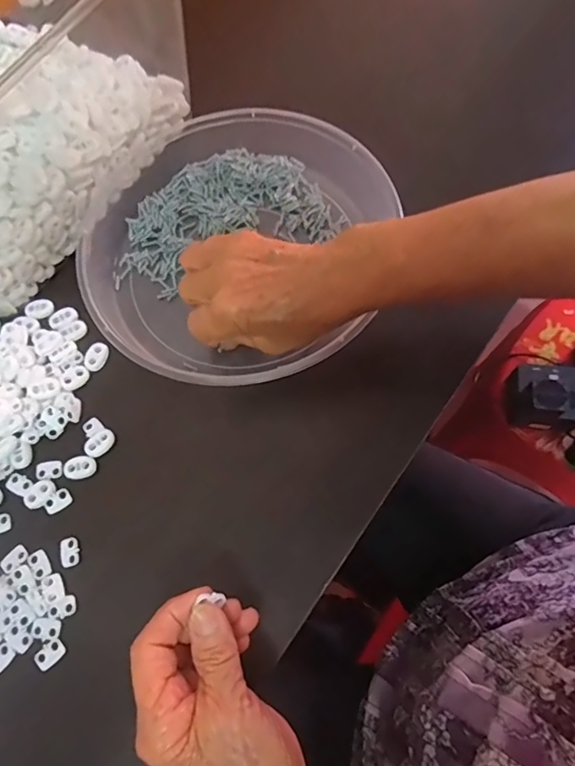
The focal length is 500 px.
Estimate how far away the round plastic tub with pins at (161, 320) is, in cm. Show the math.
Edge pixels: (105, 214), (403, 214)
Real span ≈ 22.9 cm
Span in the image = 403 - 105 = 298 px
Distance from the camera = focal length · real span / span in the image = 500 · 22.9 / 298 = 38.4 cm
